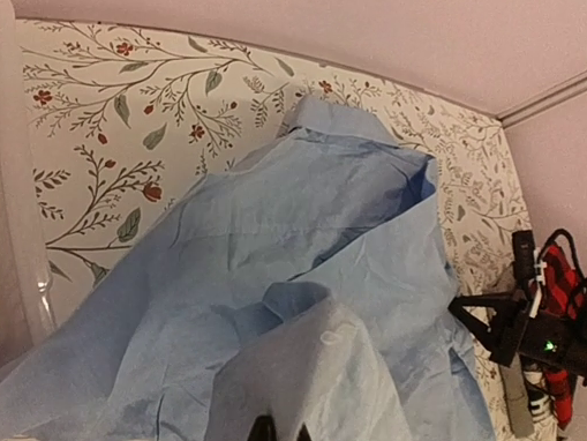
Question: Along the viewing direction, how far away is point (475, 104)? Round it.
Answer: 71cm

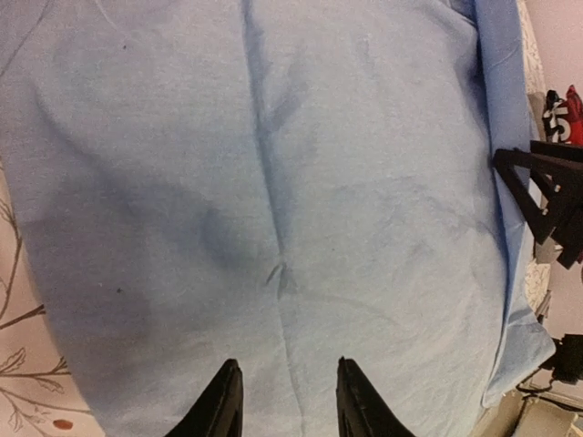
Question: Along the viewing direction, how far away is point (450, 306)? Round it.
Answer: 21cm

